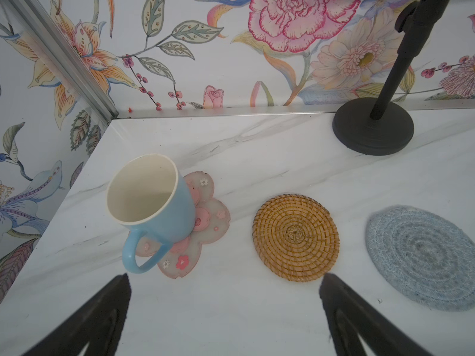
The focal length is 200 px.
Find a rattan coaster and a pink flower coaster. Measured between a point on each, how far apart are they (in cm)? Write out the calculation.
Rattan coaster: pixel (294, 231), depth ~ 26.3 cm
Pink flower coaster: pixel (178, 262), depth ~ 27.1 cm
Difference in the image plane ~ 16.1 cm
Depth difference = 27.1 - 26.3 = 0.8 cm
Total distance = sqrt(difference in the image plane**2 + depth difference**2) = sqrt(16.1**2 + 0.8**2) = 16.1 cm
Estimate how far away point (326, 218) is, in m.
0.265
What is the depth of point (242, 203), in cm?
30.3
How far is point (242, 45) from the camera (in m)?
0.349
